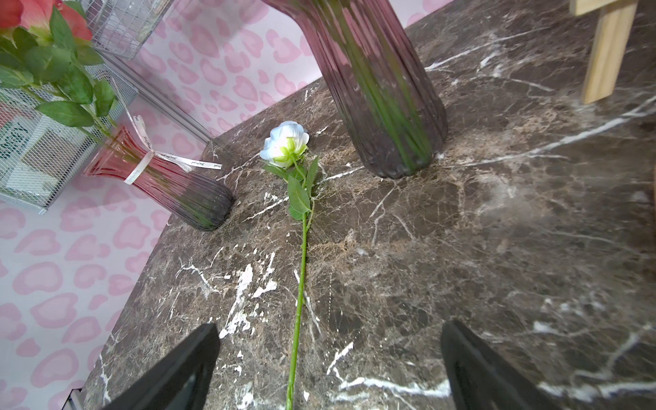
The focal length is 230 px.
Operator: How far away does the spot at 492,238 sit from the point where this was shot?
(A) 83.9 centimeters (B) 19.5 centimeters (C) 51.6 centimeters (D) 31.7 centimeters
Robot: B
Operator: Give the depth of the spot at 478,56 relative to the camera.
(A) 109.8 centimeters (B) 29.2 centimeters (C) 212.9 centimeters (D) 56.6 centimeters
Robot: B
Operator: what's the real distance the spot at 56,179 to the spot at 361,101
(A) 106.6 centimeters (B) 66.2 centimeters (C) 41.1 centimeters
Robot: B
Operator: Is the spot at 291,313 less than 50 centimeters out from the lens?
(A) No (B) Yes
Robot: B
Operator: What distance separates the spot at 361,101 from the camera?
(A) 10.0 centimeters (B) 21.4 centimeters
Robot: B
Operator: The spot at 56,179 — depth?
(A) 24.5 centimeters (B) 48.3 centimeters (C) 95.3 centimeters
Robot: B
